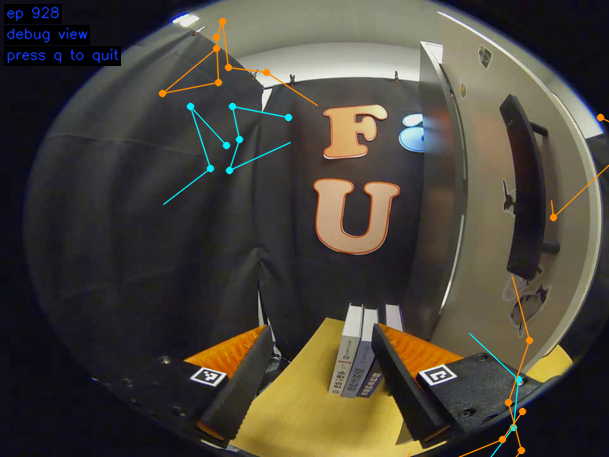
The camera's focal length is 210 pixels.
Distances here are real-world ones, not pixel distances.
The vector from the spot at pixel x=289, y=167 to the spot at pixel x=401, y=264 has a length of 0.647 m.
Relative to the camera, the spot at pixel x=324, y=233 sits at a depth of 0.796 m.
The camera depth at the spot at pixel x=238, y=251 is 0.758 m.
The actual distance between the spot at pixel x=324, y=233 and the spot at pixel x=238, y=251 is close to 0.348 m.
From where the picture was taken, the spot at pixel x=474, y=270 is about 0.198 m away.
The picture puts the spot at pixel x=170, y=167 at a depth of 0.486 m.
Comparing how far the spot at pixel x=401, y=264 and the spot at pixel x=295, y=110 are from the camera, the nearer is the spot at pixel x=401, y=264.
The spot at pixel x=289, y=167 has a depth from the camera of 0.849 m.
